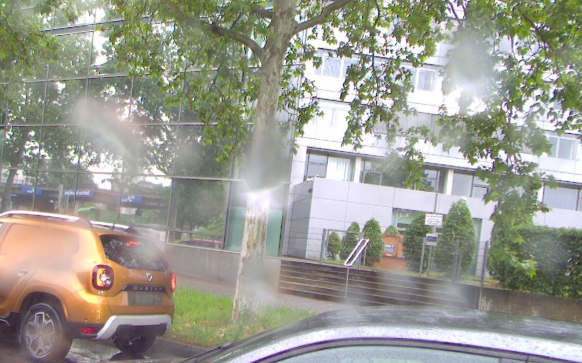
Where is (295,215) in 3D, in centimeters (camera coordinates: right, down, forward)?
(24, 245, 4296)

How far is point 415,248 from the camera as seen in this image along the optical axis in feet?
78.2

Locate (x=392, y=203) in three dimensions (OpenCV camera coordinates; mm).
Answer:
(6635, 1493, 39300)

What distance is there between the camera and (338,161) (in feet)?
153

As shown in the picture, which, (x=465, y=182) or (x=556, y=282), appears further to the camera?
(x=465, y=182)

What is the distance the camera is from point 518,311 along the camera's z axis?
16297mm

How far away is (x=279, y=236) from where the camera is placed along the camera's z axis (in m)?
19.6

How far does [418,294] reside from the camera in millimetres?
18161

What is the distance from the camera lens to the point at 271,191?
9949 millimetres

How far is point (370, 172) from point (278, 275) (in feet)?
93.8

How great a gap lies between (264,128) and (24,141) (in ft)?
115

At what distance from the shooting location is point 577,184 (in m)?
49.1

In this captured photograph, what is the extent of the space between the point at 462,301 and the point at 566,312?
8.99 feet

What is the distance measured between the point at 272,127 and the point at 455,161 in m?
39.1

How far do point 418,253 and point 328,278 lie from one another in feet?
19.4

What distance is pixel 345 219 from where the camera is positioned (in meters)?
38.5

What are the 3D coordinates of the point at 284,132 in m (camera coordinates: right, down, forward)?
(-0.19, -1.07, 13.64)

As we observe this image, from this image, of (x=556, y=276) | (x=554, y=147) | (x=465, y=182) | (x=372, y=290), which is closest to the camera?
(x=554, y=147)

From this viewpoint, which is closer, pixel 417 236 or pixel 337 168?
pixel 417 236

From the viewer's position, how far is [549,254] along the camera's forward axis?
16.3 m

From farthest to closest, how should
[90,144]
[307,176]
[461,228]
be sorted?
[307,176], [90,144], [461,228]

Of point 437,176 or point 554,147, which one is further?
point 437,176

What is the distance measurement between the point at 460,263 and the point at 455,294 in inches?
62.0
